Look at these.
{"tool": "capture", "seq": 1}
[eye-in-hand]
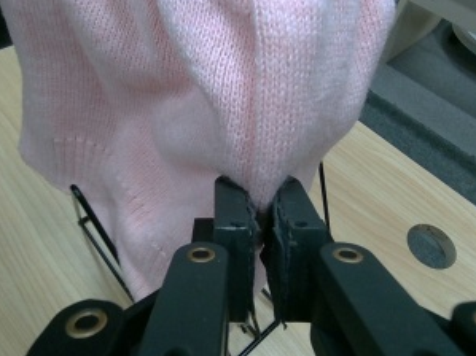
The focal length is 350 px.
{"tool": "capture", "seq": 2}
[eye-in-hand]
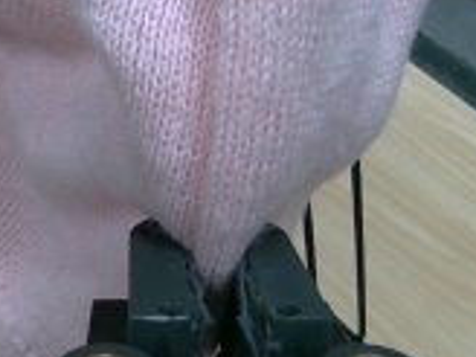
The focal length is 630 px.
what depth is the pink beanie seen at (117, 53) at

about 3.4 inches

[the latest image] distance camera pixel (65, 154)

about 4.4 inches

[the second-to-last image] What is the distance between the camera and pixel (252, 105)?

about 3.3 inches

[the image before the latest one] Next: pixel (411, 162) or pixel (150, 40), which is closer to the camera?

pixel (150, 40)

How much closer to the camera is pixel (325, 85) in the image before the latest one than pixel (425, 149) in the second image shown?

12.3 inches

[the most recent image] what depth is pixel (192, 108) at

about 3.5 inches

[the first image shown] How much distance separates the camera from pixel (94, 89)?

about 5.7 inches

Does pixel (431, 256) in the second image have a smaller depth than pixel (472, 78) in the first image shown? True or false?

true

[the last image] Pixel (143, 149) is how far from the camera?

about 3.6 inches

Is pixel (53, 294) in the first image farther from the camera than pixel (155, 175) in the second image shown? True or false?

true

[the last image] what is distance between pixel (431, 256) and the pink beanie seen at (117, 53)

about 11.8 inches

